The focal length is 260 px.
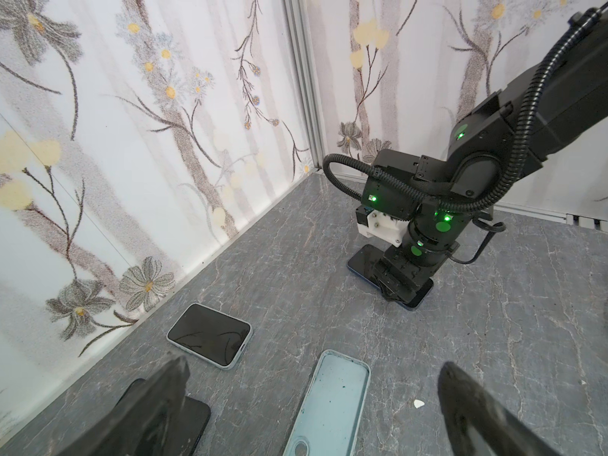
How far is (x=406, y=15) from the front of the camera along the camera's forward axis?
0.52 metres

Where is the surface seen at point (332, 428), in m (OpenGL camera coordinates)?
(0.037, -0.233, -0.318)

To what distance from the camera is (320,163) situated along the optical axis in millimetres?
856

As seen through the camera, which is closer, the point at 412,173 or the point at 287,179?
the point at 412,173

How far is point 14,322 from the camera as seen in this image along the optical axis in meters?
0.41

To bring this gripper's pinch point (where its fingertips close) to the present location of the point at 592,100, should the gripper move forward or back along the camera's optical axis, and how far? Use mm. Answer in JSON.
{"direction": "forward", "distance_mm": 73}

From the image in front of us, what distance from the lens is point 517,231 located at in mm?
477

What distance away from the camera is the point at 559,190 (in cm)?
52.6

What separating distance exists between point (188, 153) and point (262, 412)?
0.47 m

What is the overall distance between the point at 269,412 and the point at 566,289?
46.9 cm

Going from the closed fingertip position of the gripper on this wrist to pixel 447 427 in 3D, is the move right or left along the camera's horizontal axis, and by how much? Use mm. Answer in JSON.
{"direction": "right", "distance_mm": 46}

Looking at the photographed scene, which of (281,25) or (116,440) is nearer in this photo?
(116,440)

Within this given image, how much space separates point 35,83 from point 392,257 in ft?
1.82

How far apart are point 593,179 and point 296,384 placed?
0.66 metres

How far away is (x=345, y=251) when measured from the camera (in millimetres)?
532

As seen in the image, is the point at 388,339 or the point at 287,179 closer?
the point at 388,339

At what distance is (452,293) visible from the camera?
1.354 ft

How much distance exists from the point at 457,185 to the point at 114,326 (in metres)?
0.62

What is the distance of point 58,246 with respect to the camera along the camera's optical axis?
0.42 meters

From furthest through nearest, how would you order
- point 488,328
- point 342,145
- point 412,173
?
point 342,145
point 488,328
point 412,173

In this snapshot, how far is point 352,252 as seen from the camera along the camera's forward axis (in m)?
0.53

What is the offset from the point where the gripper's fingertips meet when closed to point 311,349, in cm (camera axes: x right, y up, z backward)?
(1.1, -12.6, -30.1)

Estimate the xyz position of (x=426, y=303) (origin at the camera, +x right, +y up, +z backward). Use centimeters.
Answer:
(20.1, -11.5, -41.1)

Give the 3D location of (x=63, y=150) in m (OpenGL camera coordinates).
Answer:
(-0.372, 0.113, -0.404)

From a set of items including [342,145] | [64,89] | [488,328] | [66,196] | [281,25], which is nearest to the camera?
[488,328]

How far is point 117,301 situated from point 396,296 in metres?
0.52

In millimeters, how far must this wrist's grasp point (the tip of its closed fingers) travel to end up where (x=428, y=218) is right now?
243
